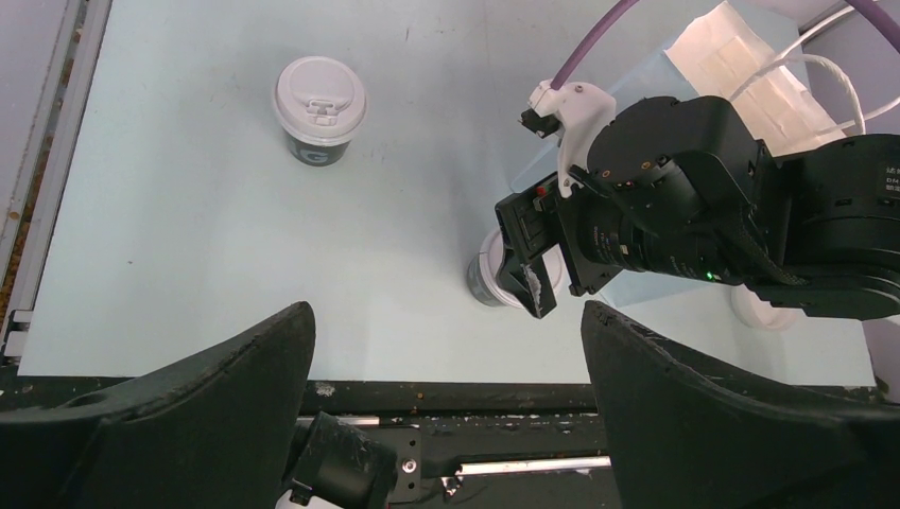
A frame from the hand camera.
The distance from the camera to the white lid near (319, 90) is 41.9cm.
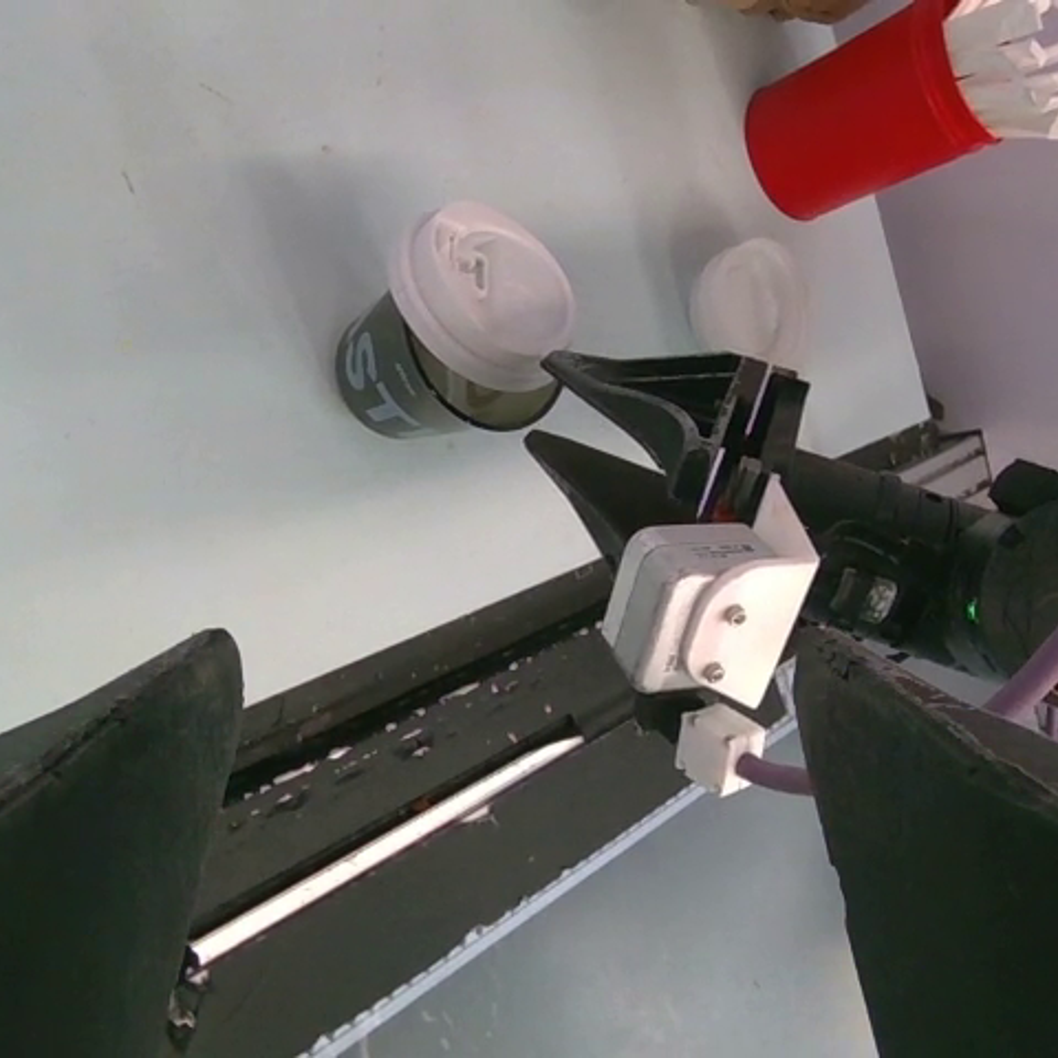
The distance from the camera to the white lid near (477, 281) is 39.3cm.
